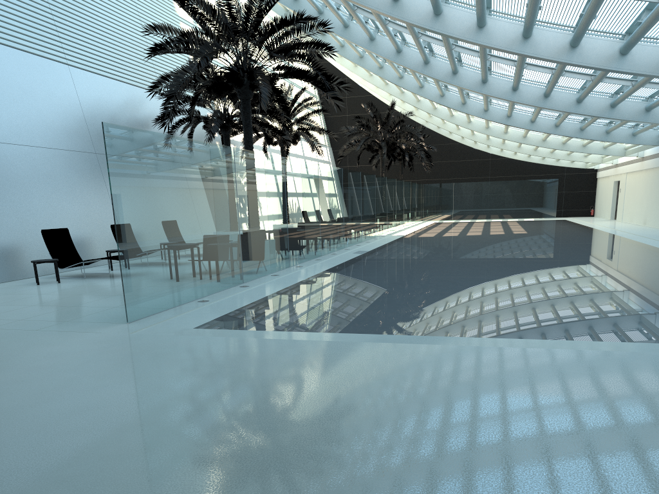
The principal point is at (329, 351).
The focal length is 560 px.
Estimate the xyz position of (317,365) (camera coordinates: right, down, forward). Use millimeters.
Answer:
(-118, 136, 5559)

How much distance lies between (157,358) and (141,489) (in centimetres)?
297

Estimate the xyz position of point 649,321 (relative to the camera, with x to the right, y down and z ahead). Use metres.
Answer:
(4.07, -0.38, 7.15)

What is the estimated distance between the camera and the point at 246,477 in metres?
3.31

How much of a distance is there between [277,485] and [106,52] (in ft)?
64.4

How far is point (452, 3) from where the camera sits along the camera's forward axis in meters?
11.8

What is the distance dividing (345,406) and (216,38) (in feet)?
37.6

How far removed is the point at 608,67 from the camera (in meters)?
11.3

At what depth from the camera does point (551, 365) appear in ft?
17.4

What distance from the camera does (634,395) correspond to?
4433 millimetres

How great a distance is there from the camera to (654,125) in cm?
1897

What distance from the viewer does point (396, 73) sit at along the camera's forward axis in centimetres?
2352

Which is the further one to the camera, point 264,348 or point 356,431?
point 264,348

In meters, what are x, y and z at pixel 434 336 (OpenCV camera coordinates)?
(1.26, -0.18, 6.73)

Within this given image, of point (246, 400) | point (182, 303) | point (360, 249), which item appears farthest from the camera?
point (360, 249)

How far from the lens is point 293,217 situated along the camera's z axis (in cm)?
1431

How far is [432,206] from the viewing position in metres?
41.2

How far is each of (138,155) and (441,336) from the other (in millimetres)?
4946

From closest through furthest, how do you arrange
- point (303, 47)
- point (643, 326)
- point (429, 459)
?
point (429, 459) → point (643, 326) → point (303, 47)

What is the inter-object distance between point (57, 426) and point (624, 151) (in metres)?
30.1

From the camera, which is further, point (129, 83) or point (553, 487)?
point (129, 83)

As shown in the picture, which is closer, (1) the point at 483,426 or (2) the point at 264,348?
(1) the point at 483,426

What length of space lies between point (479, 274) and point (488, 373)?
7.35 metres
